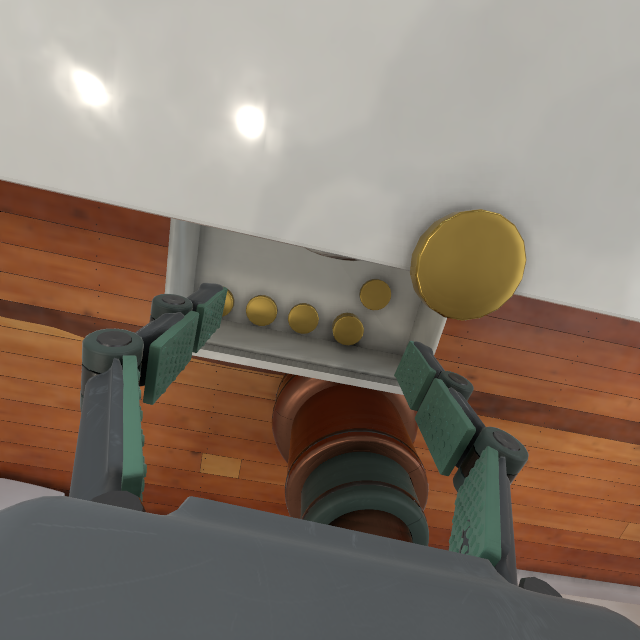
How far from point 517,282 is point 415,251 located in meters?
0.071

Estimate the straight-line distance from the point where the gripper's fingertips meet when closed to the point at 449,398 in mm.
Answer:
71

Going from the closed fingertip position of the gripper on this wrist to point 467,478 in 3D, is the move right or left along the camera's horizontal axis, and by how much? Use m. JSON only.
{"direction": "right", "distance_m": 0.054}

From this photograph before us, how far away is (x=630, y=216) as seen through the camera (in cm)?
21.7

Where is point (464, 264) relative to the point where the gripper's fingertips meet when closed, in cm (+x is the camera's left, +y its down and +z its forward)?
(-9.7, -4.9, 4.0)

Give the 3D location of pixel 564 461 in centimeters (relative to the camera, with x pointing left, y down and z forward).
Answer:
(-106.5, 61.6, 139.2)

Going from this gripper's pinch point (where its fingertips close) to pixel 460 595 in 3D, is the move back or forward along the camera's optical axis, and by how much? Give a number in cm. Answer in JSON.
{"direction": "back", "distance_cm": 12.8}

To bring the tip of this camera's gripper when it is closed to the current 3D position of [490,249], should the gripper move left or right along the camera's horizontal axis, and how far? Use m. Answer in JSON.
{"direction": "right", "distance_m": 0.113}

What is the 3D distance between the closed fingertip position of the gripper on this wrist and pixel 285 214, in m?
0.095

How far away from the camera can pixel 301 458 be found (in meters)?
0.804

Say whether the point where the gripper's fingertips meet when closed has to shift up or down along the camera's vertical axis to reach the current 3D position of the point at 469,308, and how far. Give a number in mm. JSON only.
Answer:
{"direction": "up", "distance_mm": 20}

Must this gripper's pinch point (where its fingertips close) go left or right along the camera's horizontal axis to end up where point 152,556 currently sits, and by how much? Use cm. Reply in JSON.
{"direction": "left", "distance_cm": 1.6}

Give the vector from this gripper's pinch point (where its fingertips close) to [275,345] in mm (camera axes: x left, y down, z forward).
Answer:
(93, 43, 520)

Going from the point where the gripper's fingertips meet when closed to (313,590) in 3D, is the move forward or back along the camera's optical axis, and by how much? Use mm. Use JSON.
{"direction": "back", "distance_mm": 133}

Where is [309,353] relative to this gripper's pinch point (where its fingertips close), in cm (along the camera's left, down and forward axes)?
(2.0, 6.0, 51.9)

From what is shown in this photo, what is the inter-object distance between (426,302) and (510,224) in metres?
0.070

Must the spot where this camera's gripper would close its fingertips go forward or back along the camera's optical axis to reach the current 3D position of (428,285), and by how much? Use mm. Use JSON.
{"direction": "forward", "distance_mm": 43}

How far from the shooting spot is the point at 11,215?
104.6cm

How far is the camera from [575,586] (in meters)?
1.557

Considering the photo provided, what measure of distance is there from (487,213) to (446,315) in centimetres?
6.9
